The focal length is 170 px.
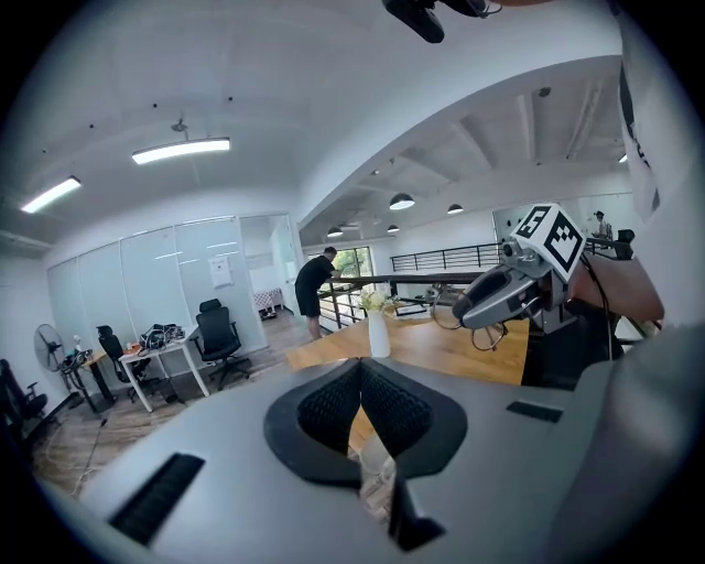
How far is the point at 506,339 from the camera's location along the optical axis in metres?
0.60

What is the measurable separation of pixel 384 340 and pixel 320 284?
1855mm

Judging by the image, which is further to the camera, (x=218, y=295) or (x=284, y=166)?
(x=284, y=166)

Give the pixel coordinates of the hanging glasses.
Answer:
(485, 334)

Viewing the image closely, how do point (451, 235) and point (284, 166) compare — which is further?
point (451, 235)

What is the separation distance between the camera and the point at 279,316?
485.2cm

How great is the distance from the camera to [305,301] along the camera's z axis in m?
2.37

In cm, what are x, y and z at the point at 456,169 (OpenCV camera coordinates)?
(354.9, -392.0, 467.8)

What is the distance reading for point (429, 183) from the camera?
5.40m

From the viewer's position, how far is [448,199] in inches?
233.24

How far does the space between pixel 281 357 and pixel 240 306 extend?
44.64 inches

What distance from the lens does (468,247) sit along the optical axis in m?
5.91

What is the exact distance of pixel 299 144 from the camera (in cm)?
245.1

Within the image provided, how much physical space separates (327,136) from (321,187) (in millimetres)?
727

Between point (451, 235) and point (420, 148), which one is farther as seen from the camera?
point (451, 235)

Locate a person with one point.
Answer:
(315, 290)

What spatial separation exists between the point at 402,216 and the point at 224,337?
26.560ft

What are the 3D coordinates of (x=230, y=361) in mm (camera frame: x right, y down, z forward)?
(-2061, 1351, 2213)

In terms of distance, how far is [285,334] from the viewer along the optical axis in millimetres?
3402
